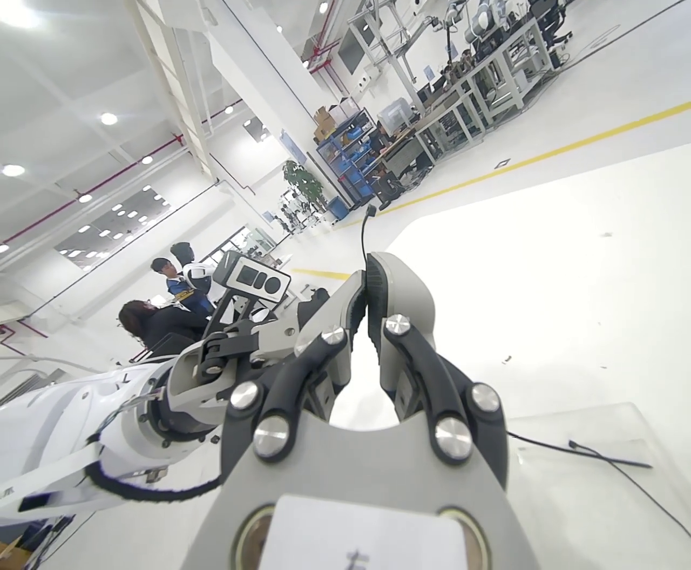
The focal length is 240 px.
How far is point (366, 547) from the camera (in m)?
0.042
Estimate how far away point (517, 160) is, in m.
2.309
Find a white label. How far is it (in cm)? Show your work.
Pixel: (310, 533)
Edges: (269, 532), (462, 532)
Apparent size = 462 - 269 = 193 px
Real size ≈ 3.5 cm
Depth = focal length × real size / apparent size = 240 × 3.5 / 193 = 4.4 cm
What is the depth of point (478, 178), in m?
2.555
